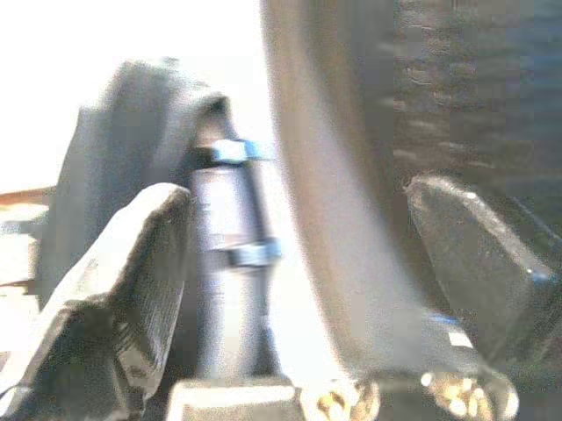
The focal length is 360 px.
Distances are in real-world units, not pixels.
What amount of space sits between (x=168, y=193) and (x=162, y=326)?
0.096 feet

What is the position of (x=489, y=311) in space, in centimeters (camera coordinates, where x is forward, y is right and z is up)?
(7.0, 4.1, -2.1)

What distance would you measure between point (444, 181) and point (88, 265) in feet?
0.250

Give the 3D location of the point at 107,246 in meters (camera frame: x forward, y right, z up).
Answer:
(0.064, -0.032, -0.007)

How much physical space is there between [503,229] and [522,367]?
2.6 centimetres

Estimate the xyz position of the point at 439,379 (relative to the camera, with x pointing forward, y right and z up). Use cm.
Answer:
(5.6, 2.5, -2.8)

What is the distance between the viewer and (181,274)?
0.269 ft

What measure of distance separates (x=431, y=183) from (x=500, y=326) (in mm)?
35

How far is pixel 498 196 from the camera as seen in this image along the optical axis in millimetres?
75

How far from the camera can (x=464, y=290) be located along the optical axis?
0.078 meters

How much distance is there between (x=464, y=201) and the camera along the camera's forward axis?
0.245 ft

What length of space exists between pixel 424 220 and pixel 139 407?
0.077 meters

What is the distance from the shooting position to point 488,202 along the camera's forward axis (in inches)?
2.84

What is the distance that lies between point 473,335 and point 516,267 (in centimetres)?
2.1

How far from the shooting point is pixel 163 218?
75 mm

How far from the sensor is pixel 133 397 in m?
0.064

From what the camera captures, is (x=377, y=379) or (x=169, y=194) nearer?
(x=377, y=379)

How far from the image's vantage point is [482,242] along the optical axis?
7.0cm

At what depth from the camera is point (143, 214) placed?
0.072m

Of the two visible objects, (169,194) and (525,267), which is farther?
(169,194)

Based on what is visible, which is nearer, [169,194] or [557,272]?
[557,272]
